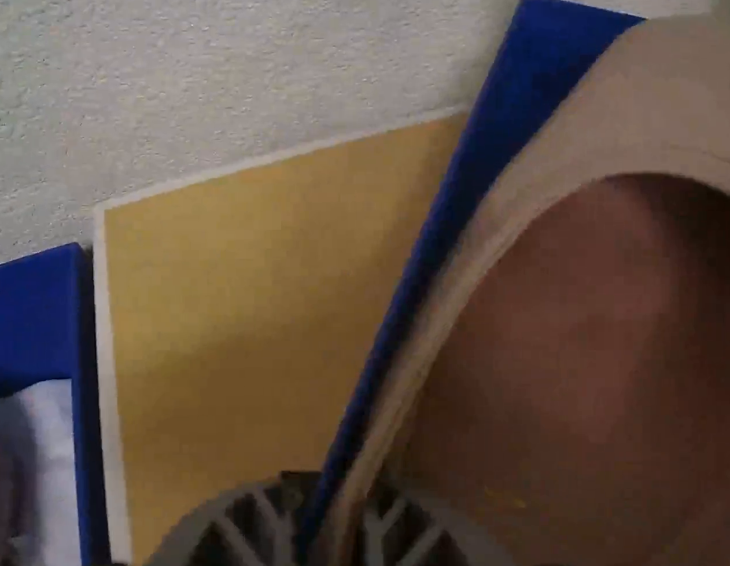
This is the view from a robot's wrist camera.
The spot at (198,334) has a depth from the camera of 16.0 cm.
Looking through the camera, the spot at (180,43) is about 21.7 cm away.
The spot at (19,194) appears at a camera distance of 24.8 cm.
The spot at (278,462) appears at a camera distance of 13.9 cm.
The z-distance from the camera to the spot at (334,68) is 25.1 cm.
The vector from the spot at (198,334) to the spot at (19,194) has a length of 15.4 cm.
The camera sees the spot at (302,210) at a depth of 18.8 cm.
